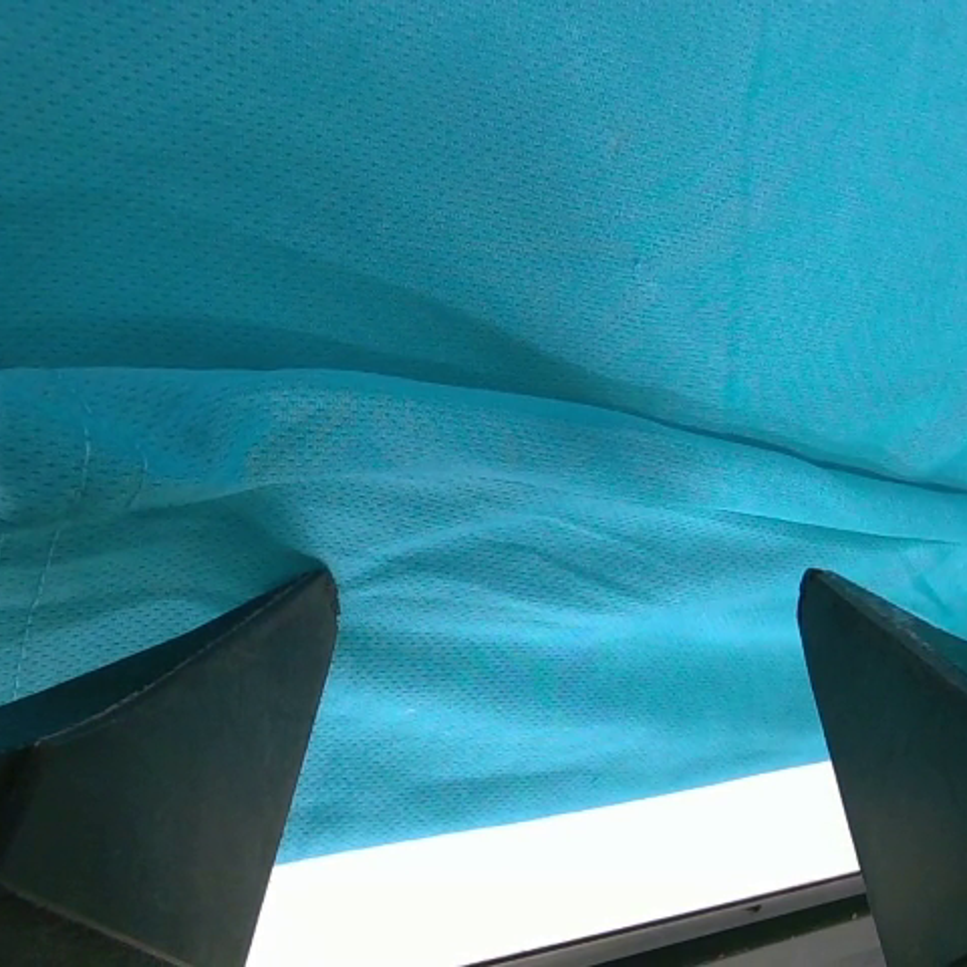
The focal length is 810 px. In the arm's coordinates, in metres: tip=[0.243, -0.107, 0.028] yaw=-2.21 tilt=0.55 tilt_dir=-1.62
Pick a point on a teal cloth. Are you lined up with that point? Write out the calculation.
Teal cloth: at (569, 321)
Where the gripper would land: (513, 532)
Offset right in the picture ≈ 0.015 m
Offset up in the picture ≈ 0.042 m
Picture right, in the arm's axes = (cos(yaw), sin(yaw)) = (cos(-2.21), sin(-2.21)) = (-0.597, -0.803)
Picture up, in the arm's axes = (-sin(yaw), cos(yaw)) = (0.803, -0.597)
Move = offset right × picture right + offset up × picture up = 0.015 × (-0.597, -0.803) + 0.042 × (0.803, -0.597) = (0.025, -0.037) m
Target = tip + move = (0.243, -0.107) + (0.025, -0.037) = (0.268, -0.144) m
Length of the move = √(0.025² + (-0.037)²) = 0.045 m
Lined up (within 0.02 m)? 0.045 ≥ 0.02, so no
